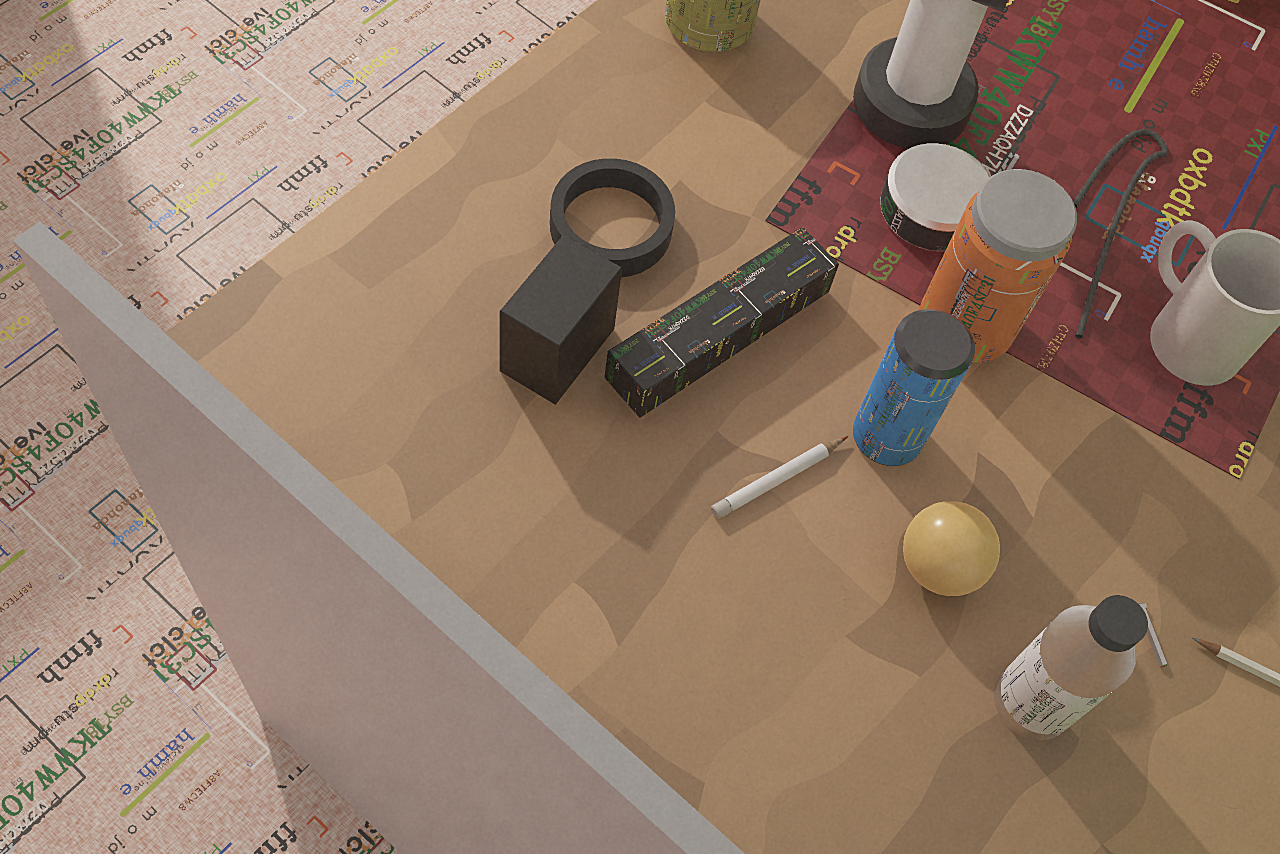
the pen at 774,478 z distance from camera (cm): 100
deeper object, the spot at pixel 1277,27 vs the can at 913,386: spot at pixel 1277,27
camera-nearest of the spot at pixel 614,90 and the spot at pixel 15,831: spot at pixel 614,90
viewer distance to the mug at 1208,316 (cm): 102
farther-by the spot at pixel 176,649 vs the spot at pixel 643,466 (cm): 75
